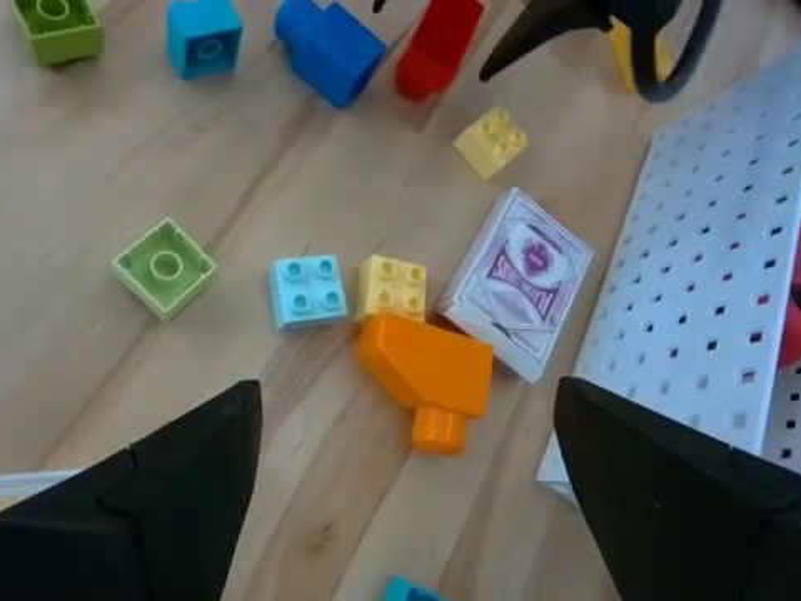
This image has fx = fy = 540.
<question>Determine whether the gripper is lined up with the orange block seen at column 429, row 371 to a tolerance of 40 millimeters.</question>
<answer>no</answer>
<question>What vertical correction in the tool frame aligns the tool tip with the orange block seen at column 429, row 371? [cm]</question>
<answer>down 6.3 centimeters</answer>
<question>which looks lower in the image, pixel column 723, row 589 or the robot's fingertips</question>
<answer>pixel column 723, row 589</answer>
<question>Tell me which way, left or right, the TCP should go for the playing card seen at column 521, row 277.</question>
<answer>right</answer>
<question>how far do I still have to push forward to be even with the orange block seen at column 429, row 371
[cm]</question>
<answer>around 13.7 centimeters</answer>
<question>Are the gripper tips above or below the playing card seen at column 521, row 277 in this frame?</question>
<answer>below</answer>
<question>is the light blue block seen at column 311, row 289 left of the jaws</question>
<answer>yes</answer>
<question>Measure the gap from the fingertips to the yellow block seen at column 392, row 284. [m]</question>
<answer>around 0.171 meters</answer>
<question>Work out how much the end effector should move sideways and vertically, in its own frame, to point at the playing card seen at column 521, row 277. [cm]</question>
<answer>right 7.9 centimeters, down 3.5 centimeters</answer>
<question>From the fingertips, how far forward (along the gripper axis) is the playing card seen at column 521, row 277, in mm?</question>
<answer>around 199 millimeters</answer>
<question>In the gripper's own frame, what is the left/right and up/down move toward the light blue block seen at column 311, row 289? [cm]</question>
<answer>left 3.6 centimeters, down 2.7 centimeters</answer>
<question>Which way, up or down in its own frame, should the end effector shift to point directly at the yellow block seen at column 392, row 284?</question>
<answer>down</answer>
